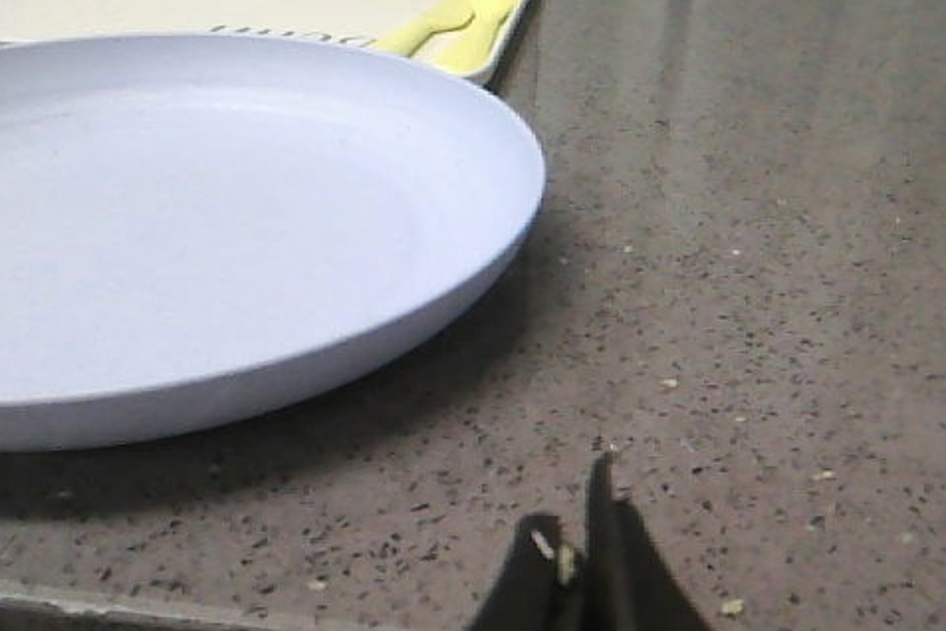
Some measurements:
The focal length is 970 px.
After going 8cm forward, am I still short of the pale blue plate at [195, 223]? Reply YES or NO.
YES

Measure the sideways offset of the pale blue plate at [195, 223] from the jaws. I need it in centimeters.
Left 11.8cm

